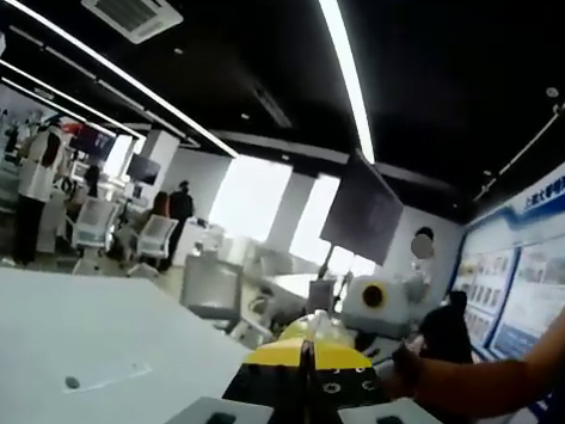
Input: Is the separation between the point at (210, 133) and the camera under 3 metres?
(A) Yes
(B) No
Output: B
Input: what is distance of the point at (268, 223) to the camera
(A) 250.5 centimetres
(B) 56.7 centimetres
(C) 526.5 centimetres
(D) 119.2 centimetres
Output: C
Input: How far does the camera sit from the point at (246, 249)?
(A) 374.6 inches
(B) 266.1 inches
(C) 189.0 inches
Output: C
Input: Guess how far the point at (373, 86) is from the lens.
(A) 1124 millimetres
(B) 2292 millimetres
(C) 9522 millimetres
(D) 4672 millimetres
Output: B
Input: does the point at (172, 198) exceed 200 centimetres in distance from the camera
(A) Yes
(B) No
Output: A
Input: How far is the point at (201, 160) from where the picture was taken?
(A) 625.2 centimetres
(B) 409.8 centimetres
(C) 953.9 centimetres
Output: A
